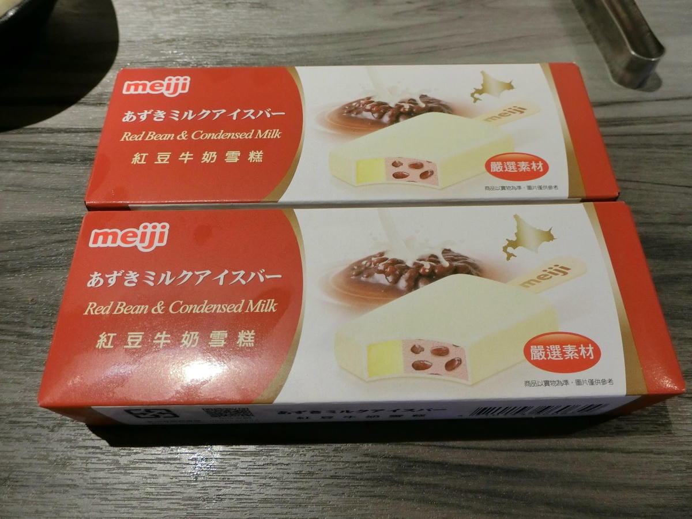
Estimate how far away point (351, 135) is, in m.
0.155
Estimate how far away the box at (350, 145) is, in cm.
16.9
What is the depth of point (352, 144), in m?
0.155
